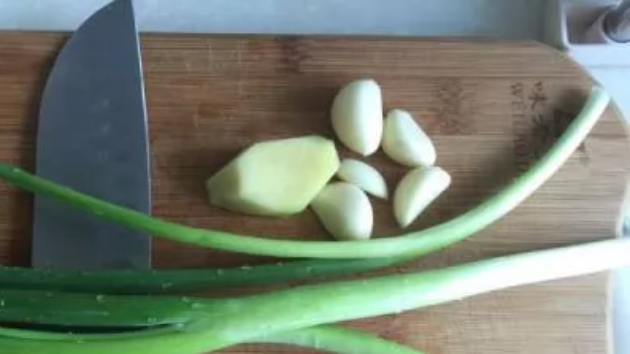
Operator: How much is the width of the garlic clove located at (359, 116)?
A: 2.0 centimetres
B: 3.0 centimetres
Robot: A
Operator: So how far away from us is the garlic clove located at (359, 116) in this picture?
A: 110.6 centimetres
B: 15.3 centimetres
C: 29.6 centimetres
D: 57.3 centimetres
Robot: D
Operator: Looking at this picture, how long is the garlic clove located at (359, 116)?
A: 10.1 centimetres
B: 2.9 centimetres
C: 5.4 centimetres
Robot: B
